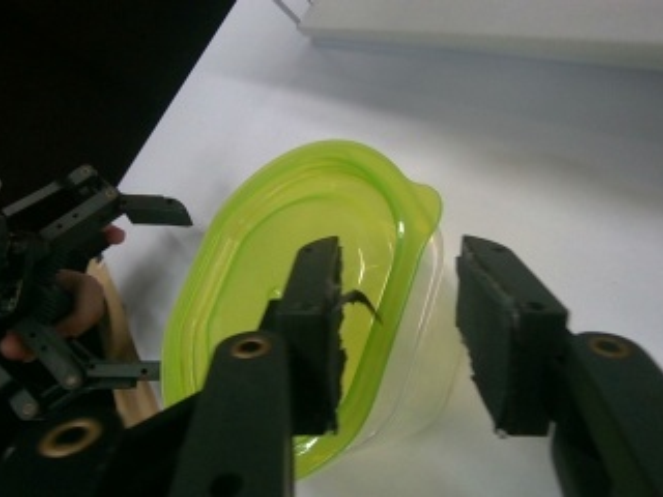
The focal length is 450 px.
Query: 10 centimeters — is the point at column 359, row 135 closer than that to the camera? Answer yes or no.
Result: no
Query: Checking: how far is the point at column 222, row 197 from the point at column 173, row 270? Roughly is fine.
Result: 6 centimeters
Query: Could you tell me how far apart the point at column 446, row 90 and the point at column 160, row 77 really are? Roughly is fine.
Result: 109 centimeters
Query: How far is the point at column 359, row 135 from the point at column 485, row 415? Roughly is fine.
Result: 16 centimeters
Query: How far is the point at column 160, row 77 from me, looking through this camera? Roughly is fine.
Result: 113 centimeters
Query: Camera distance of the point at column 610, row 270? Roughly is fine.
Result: 13 centimeters
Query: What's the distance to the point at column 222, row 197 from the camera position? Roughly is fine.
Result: 32 centimeters
